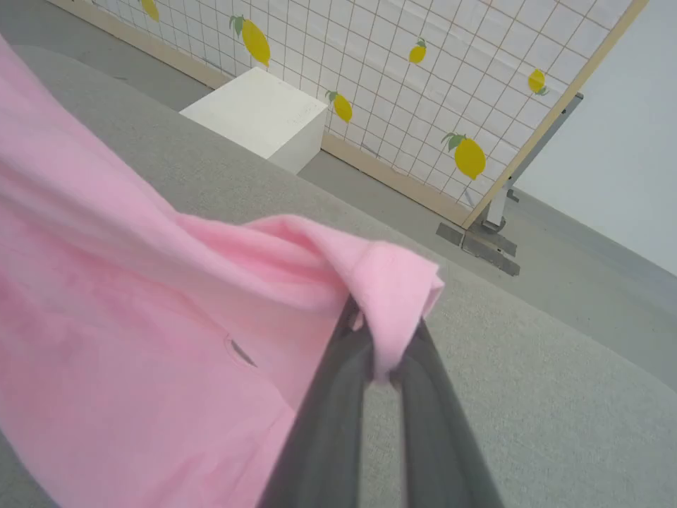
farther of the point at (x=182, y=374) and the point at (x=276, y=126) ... point at (x=276, y=126)
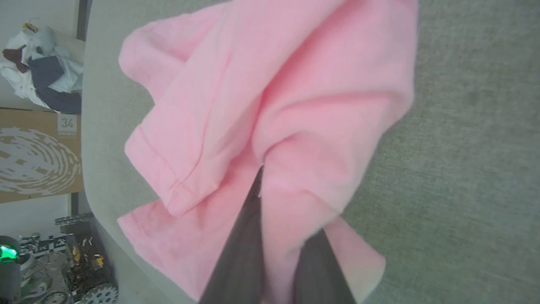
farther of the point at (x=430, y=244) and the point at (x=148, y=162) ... point at (x=148, y=162)
